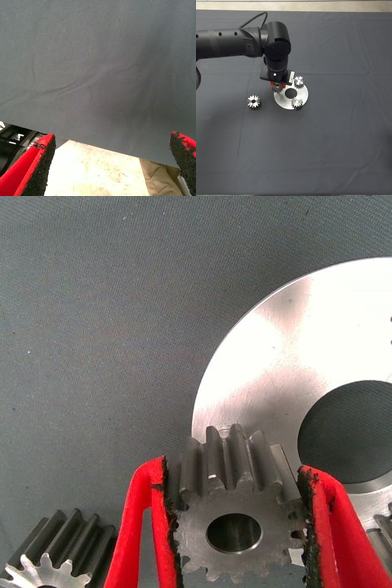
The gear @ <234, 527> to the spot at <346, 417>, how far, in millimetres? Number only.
76

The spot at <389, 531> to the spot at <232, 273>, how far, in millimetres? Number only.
125

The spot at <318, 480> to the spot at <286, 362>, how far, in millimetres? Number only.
55

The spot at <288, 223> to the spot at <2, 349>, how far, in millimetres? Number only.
130

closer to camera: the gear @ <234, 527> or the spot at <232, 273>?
gear @ <234, 527>

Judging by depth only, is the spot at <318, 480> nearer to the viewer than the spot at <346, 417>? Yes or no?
yes

